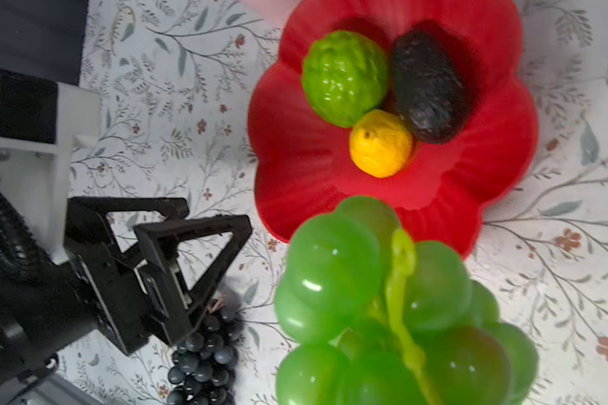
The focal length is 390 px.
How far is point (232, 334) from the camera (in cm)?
41.8
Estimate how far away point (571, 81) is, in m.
0.291
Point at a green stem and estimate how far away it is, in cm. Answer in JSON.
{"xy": [403, 250], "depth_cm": 8.5}
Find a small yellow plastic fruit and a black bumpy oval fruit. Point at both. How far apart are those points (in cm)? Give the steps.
Small yellow plastic fruit: pixel (379, 134), depth ≈ 30.3 cm
Black bumpy oval fruit: pixel (430, 91), depth ≈ 28.3 cm
Offset across the image ≈ 4.4 cm
Depth offset = 30.3 - 28.3 = 2.0 cm
Total distance = √(offset across the image² + depth offset²) = √(4.4² + 2.0²) = 4.8 cm
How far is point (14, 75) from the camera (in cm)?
19.2
